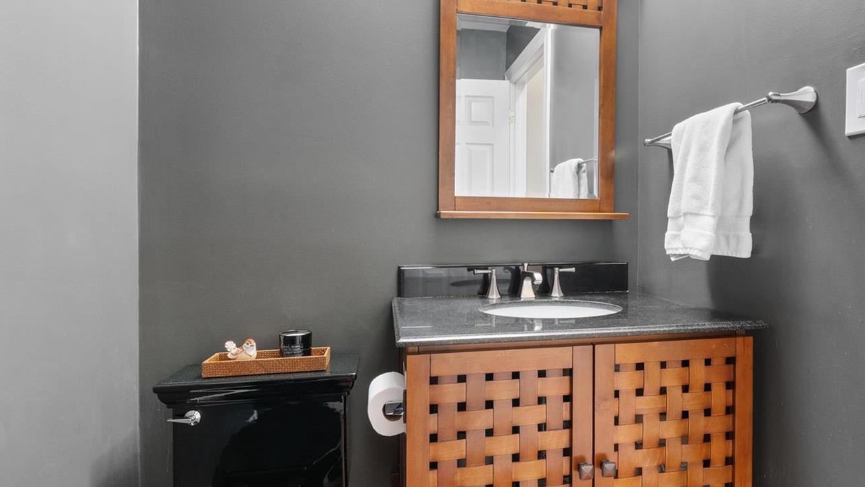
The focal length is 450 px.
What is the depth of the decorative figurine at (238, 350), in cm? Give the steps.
Endpoints: (224, 348), (256, 345)
True span: about 8.5 cm
Span in the image = sqrt((256 - 224)^2 + (348 - 345)^2) = 32 px
Distance = focal length * true span / span in the image = 450 * 8.5 / 32 = 119.5 cm
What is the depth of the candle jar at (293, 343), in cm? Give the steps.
Endpoints: (279, 343), (312, 343)
True span: about 8.8 cm
Span in the image = 312 - 279 = 33 px
Distance = focal length * true span / span in the image = 450 * 8.8 / 33 = 120.0 cm
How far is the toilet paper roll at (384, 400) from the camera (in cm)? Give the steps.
Endpoints: (386, 372), (386, 437)
True span: about 14.0 cm
Span in the image = 437 - 372 = 65 px
Distance = focal length * true span / span in the image = 450 * 14.0 / 65 = 96.9 cm
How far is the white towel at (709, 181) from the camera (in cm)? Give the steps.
Endpoints: (709, 110), (708, 260)
True span: about 35.9 cm
Span in the image = sqrt((709 - 708)^2 + (260 - 110)^2) = 150 px
Distance = focal length * true span / span in the image = 450 * 35.9 / 150 = 107.7 cm
